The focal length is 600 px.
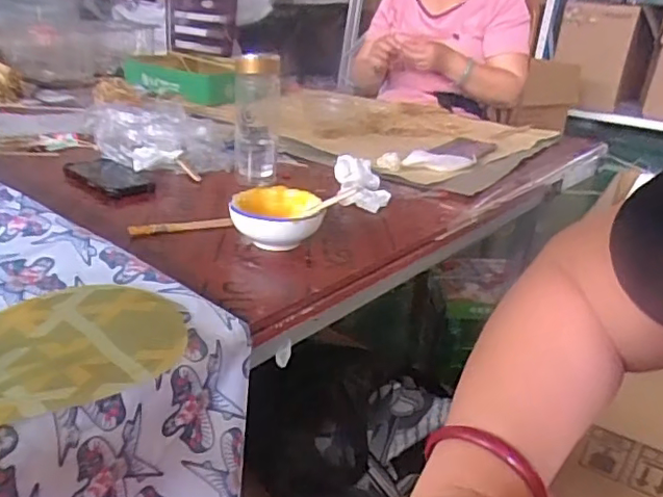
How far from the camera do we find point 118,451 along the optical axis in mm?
429

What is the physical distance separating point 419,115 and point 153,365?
99.5 centimetres

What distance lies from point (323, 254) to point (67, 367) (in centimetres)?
33.5

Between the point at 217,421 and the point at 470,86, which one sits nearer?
the point at 217,421

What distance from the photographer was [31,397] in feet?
1.25

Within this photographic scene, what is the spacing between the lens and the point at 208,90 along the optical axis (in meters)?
1.44

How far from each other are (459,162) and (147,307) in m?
0.69

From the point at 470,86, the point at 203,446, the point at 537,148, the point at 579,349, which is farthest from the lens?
the point at 470,86

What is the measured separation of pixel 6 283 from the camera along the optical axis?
1.790 ft

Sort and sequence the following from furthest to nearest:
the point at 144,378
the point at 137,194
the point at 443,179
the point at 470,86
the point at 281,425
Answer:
the point at 470,86 > the point at 281,425 > the point at 443,179 > the point at 137,194 > the point at 144,378

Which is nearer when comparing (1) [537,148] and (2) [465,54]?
(1) [537,148]

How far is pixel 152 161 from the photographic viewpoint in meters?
0.92

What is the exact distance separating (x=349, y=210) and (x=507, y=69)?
92.6 centimetres

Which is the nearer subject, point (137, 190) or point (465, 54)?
point (137, 190)

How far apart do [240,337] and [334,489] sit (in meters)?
0.60

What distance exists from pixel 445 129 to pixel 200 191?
0.60 metres

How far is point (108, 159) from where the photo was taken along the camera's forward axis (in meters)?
0.92

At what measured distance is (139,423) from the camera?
439 mm

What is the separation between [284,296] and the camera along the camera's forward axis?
58.6cm

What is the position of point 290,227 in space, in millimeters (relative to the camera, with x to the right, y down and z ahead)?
(-45, -23, 650)

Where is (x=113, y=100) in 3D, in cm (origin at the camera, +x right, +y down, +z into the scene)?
(-41.4, -28.1, 112.9)

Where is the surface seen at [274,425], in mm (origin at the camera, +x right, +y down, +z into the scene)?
(-104, 324, 1064)

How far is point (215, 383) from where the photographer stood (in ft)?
1.65
